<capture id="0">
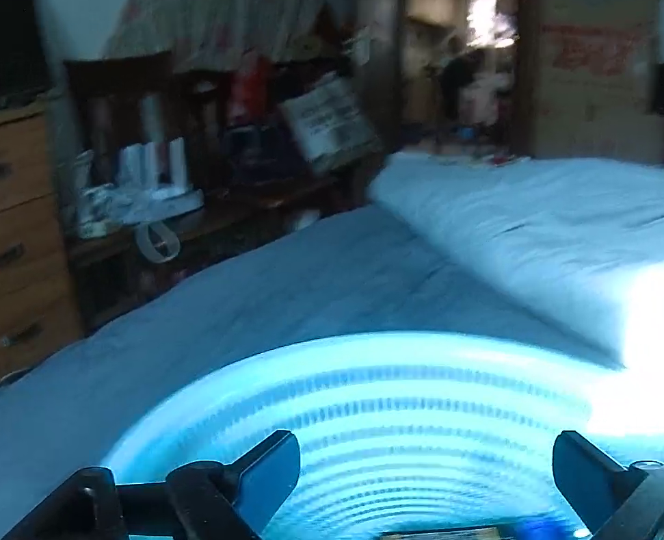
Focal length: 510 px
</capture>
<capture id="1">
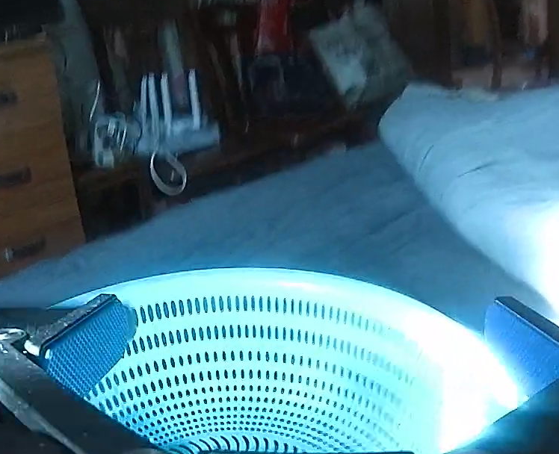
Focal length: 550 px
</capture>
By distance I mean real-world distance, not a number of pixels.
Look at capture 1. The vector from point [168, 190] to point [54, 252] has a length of 35.2 cm.
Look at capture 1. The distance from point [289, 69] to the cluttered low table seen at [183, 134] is 62.3 cm.
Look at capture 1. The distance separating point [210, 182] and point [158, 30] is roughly 62.5 cm.
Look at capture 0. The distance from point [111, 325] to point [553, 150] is 142.7 cm.
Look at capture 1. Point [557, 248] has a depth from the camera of 51.5 cm.
